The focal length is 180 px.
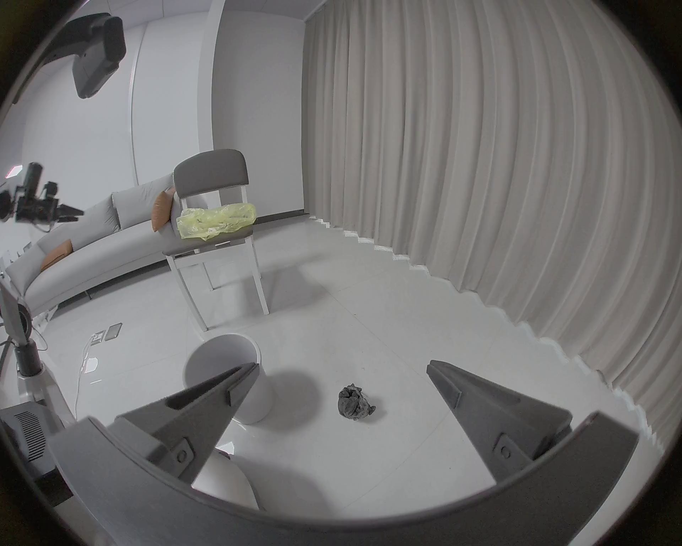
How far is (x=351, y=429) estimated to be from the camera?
454mm

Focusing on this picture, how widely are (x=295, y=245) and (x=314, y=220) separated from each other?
2.823ft

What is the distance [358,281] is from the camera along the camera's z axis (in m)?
1.147

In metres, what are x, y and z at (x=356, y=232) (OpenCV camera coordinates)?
(0.159, -0.423, 1.874)

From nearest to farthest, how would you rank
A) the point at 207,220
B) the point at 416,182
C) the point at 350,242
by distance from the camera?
the point at 207,220 → the point at 416,182 → the point at 350,242

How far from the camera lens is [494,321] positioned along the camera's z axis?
2.601 feet

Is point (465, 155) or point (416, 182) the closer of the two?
point (465, 155)

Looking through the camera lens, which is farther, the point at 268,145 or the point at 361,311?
the point at 268,145

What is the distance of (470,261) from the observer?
36.28 inches

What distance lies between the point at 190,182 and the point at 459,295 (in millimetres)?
1633

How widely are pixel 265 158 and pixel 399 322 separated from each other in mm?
2321

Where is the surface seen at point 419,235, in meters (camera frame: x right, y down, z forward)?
(0.537, -0.261, 1.180)

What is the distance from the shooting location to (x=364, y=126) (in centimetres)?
124.6

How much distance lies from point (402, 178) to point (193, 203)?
1.703 metres

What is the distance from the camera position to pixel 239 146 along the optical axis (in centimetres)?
170.2

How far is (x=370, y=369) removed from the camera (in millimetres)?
641

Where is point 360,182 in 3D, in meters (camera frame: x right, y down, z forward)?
(0.182, -0.845, 1.591)

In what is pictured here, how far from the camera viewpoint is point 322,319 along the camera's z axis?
87.1cm

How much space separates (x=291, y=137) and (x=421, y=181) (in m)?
1.839

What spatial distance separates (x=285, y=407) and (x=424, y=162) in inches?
56.81

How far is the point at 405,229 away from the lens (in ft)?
4.319

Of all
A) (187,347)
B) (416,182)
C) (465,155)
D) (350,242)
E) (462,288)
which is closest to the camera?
(187,347)
